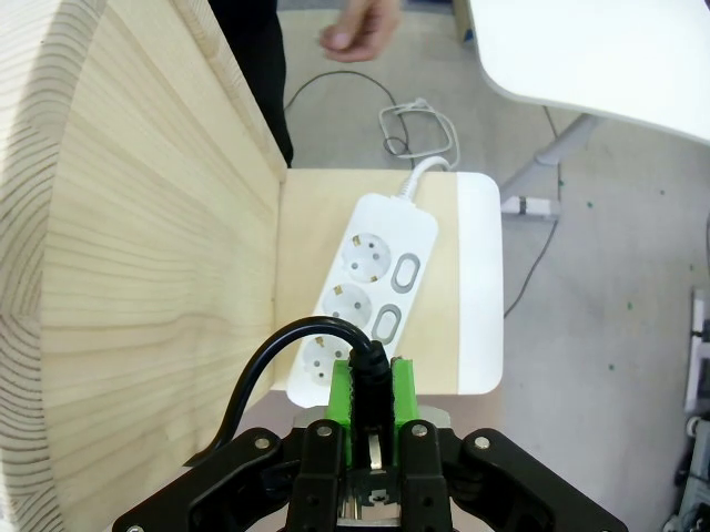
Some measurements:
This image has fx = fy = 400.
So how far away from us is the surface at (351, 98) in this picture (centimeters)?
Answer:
135.9
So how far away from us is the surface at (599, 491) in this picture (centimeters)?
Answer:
120.0
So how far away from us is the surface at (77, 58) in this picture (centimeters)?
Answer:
7.7
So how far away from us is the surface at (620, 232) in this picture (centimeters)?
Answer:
128.7
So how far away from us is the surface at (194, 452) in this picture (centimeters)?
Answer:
17.0
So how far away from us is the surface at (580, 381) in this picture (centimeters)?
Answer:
124.4
